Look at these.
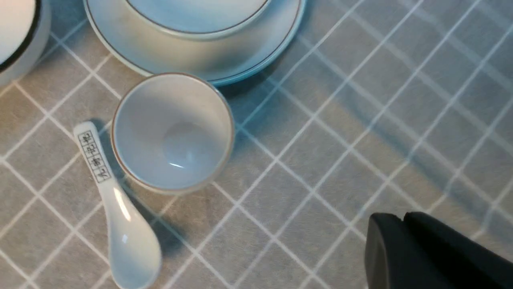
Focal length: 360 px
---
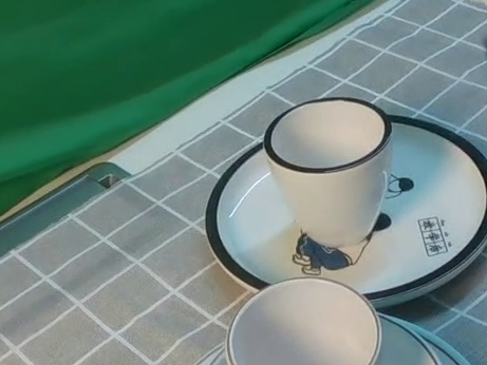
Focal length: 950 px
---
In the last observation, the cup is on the right.
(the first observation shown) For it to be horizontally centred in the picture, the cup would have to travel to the right.
